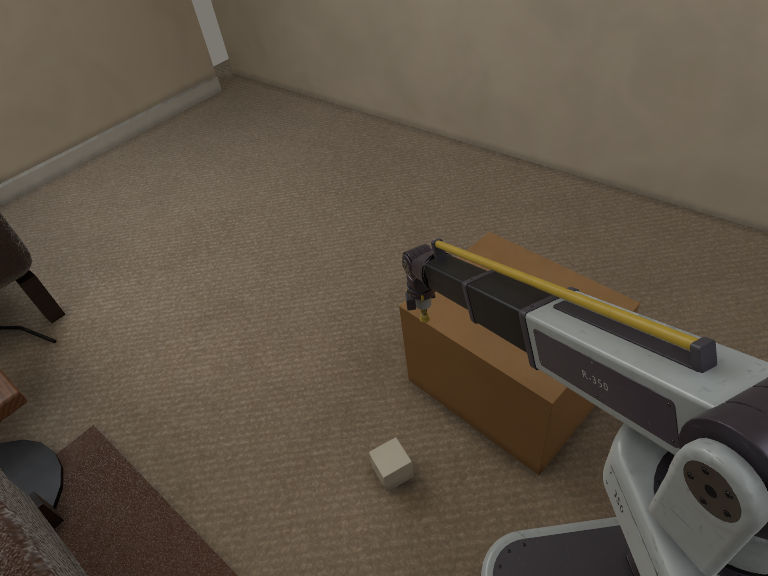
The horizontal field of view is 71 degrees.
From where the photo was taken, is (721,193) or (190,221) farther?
(190,221)

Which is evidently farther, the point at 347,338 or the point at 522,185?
the point at 522,185

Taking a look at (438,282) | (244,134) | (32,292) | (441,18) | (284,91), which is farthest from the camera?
(284,91)

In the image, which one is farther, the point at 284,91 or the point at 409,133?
the point at 284,91

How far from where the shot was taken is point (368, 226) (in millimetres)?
2405

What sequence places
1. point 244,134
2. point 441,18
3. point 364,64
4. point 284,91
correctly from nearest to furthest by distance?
point 441,18
point 364,64
point 244,134
point 284,91

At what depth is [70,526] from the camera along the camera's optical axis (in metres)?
1.555

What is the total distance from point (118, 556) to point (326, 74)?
8.686 ft

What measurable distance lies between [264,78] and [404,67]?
1.246m

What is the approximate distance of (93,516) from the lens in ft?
5.149

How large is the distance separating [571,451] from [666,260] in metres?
0.928

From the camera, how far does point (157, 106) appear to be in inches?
131.19

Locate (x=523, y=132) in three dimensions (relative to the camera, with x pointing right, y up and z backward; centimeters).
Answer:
(65.6, 73.1, -255.2)

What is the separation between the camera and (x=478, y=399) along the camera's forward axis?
1.520m

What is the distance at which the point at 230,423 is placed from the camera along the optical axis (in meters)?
1.753

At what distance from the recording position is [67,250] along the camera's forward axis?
2523 mm

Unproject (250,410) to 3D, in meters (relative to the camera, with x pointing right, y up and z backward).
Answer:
(-0.438, -0.402, -1.780)

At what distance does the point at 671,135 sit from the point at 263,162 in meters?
1.929

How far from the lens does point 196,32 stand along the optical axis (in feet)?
11.031

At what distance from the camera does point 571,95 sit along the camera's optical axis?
2287mm

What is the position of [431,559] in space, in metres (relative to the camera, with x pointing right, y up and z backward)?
(0.122, -0.697, -1.394)

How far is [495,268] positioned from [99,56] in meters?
3.012

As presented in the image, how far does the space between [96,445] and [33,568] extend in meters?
0.891
